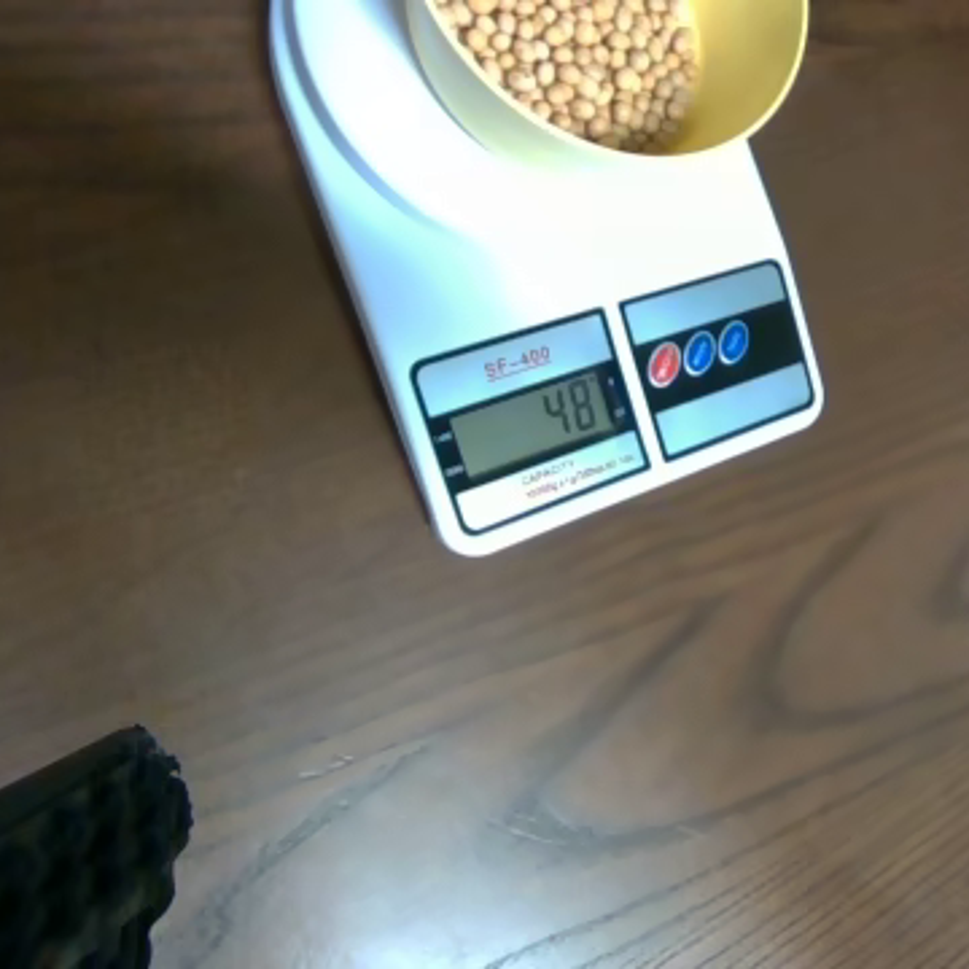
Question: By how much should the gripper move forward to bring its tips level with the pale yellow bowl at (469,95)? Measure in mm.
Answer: Approximately 172 mm.

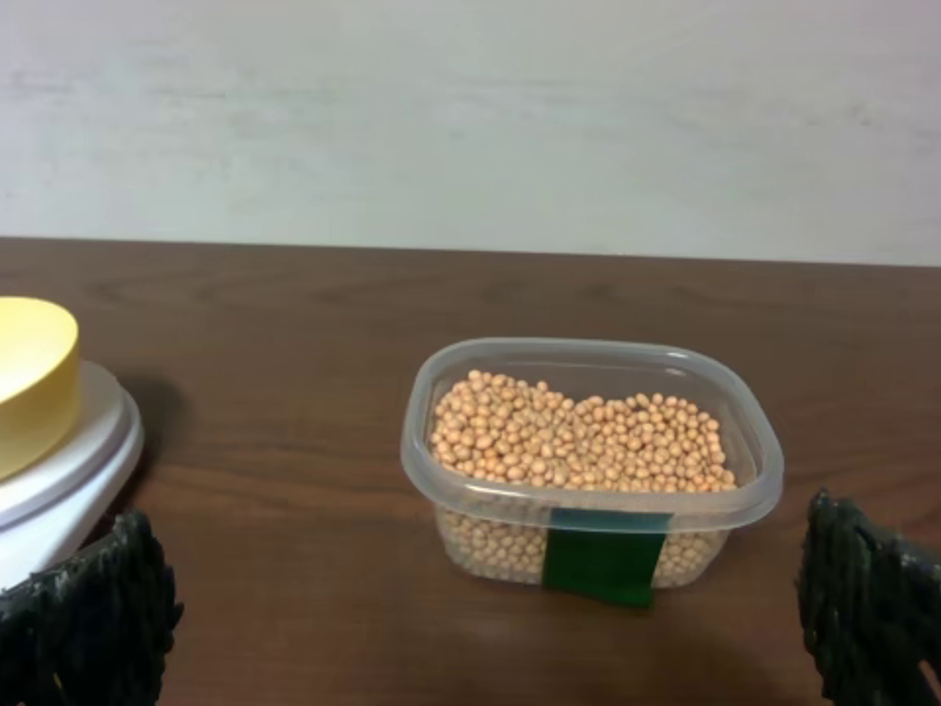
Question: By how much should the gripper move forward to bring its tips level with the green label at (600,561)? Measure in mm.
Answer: Approximately 138 mm.

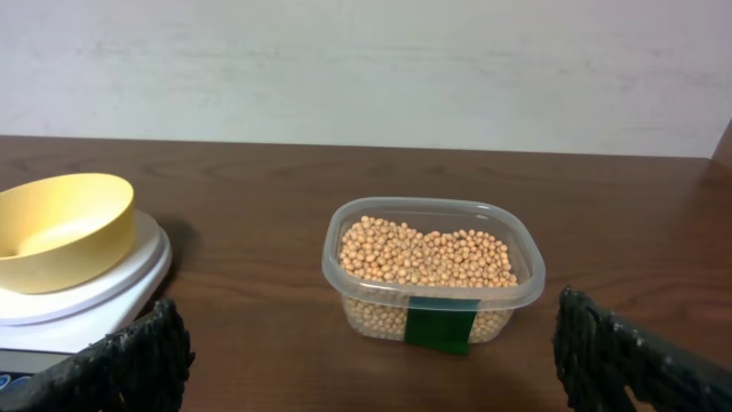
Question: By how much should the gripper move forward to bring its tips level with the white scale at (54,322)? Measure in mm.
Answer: Approximately 141 mm.

